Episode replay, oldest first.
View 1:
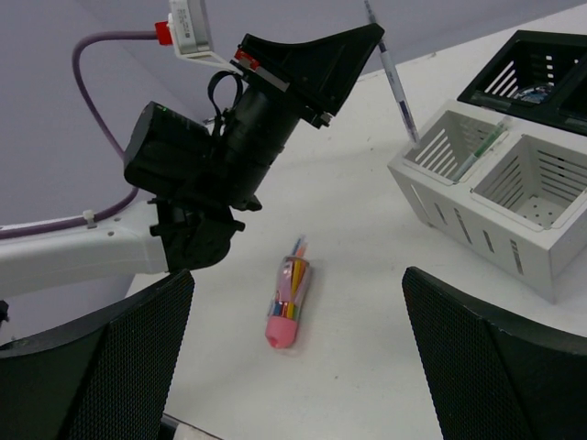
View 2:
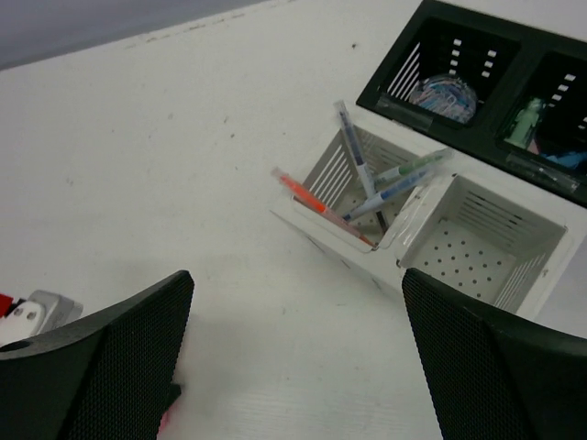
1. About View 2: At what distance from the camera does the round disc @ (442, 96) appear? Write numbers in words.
thirty-two centimetres
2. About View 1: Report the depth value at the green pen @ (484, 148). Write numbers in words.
thirty-seven centimetres
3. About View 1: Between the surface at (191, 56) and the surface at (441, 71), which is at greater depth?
the surface at (441, 71)
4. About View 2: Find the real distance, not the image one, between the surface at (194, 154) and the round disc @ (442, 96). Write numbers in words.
thirty-one centimetres
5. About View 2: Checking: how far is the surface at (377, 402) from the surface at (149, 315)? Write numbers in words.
thirty centimetres
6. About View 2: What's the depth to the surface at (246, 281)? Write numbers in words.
forty-one centimetres
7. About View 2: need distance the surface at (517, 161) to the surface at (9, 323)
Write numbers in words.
thirty-eight centimetres
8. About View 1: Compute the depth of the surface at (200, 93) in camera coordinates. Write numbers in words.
ninety-nine centimetres
